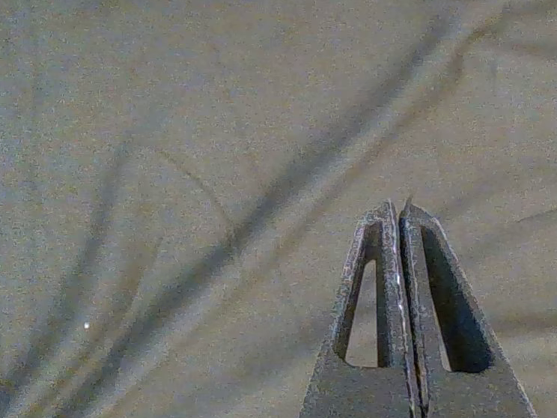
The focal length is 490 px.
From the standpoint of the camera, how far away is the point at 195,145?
0.702ft

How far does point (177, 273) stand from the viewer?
213 millimetres

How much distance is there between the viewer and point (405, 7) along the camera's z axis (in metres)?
0.221

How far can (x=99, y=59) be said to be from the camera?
0.211 meters

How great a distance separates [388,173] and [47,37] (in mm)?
148

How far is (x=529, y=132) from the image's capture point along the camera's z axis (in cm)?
22.7

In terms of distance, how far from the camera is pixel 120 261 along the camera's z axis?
212mm

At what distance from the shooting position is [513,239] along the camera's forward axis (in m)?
0.224

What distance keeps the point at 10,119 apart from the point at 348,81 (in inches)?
5.38

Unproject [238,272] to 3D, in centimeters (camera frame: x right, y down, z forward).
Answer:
(-1.7, 2.8, 21.5)

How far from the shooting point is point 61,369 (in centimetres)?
20.9

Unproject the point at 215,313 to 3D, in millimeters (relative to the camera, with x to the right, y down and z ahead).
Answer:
(-27, 46, 215)

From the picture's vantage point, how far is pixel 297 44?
0.712ft

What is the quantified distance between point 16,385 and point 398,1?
229 mm

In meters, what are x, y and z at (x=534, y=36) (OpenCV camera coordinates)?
(0.127, -0.087, 0.230)

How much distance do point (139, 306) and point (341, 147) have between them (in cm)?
10.9

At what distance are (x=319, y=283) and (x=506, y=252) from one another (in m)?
0.094

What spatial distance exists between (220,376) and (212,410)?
1.6cm
